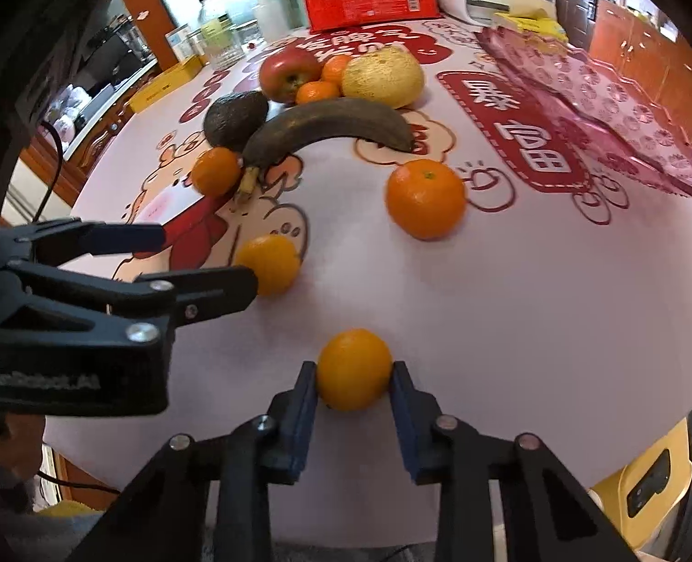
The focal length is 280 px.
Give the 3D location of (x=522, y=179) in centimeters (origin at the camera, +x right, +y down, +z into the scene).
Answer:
(12.4, -7.4, 16.2)

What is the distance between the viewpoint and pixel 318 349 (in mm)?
138

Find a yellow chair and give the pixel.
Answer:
(650, 480)

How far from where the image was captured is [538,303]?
0.413 feet

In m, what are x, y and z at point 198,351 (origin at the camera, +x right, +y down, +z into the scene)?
(-0.090, 0.041, 0.149)

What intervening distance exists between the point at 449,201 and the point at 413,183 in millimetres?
20

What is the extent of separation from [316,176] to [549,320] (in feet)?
0.575

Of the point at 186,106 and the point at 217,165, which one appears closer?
the point at 217,165

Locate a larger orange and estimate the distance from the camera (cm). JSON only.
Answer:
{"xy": [425, 198], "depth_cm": 12.8}

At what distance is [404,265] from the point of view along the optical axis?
0.149m

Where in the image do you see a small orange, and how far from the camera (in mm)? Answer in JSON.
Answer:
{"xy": [354, 374], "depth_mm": 101}

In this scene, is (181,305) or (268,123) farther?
(268,123)

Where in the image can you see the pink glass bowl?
(595, 95)

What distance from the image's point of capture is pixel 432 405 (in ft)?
0.271

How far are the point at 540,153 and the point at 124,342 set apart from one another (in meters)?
0.267

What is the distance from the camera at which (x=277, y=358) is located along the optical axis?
0.458 feet

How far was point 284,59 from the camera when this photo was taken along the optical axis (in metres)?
0.203

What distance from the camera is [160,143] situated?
0.296 meters

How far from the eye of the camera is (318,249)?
6.43 inches

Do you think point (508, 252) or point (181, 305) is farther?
point (508, 252)

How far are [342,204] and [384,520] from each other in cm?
18.2
